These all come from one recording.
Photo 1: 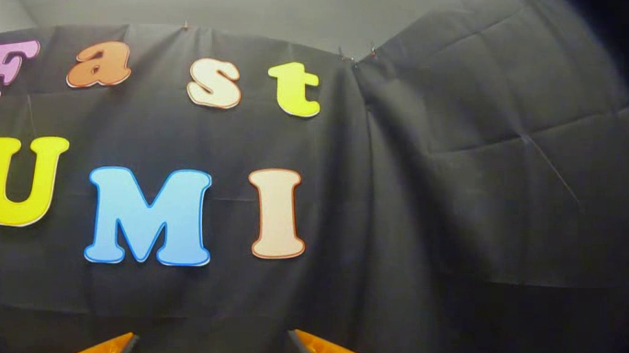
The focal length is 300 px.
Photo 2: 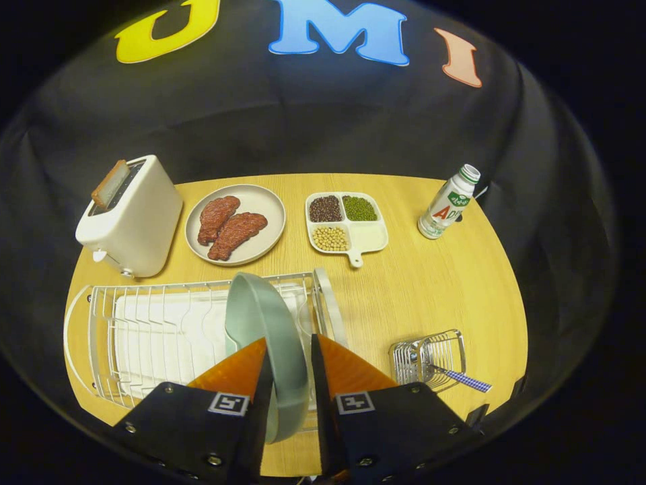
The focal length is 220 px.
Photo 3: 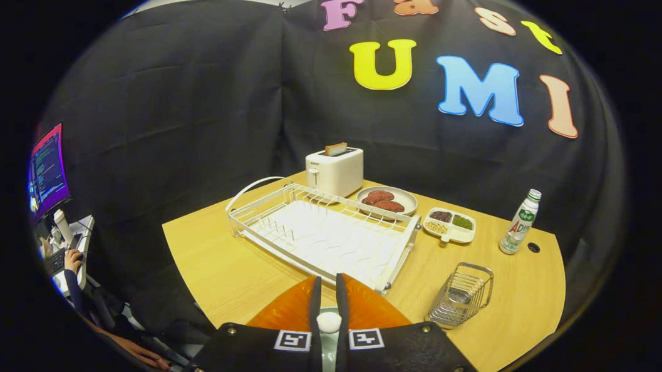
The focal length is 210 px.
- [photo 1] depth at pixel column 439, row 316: 70.5 cm
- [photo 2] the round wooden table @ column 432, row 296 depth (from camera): 36.9 cm
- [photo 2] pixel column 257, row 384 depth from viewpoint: 7.7 cm
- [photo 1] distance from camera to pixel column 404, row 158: 95.1 cm
